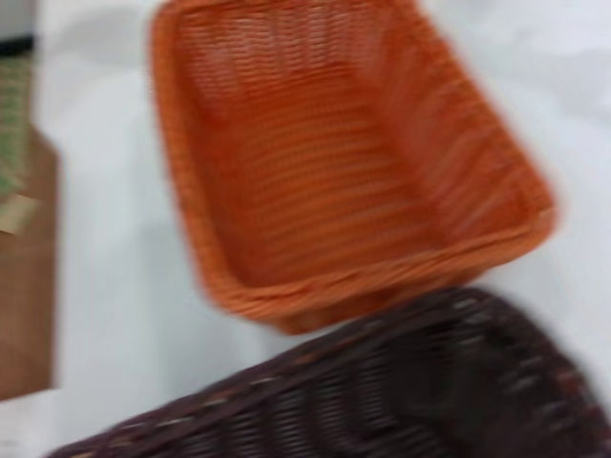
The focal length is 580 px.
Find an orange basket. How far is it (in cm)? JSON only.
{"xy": [348, 176], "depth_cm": 44.0}
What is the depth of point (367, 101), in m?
0.490
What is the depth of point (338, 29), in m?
0.490
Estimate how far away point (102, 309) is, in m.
0.385
